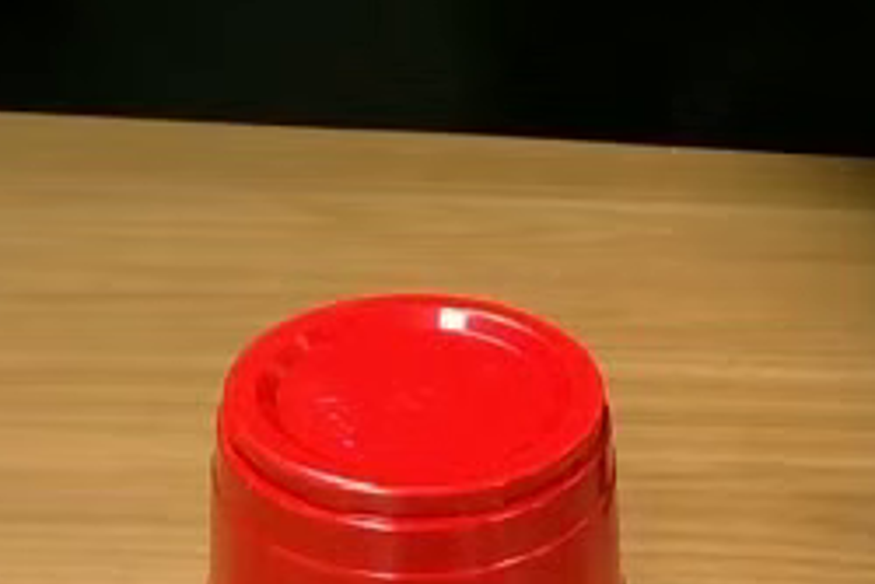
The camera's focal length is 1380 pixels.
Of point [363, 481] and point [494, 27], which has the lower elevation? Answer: point [494, 27]
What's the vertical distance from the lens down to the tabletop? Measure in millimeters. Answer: 229 mm
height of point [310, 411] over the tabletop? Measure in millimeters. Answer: 113 mm
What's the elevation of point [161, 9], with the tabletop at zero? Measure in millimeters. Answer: 33 mm
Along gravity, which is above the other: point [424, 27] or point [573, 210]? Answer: point [424, 27]
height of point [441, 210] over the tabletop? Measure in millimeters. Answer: 0 mm
